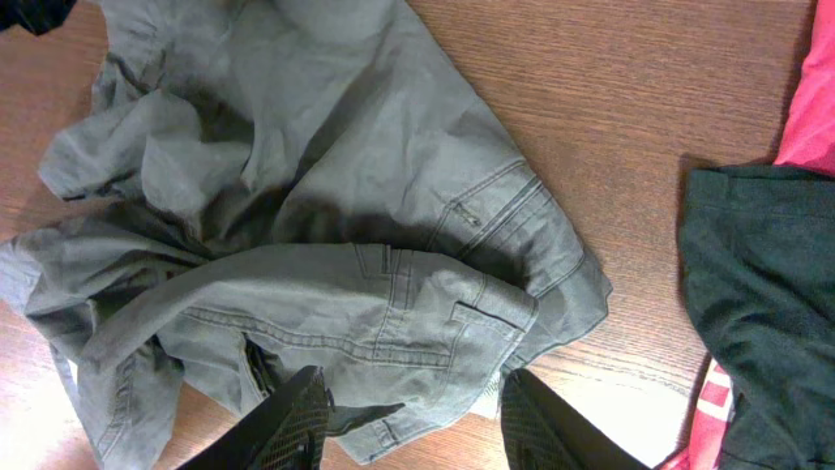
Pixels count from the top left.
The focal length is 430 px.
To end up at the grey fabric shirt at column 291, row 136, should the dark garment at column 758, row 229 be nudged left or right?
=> left
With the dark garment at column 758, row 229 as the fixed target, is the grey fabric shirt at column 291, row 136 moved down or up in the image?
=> down
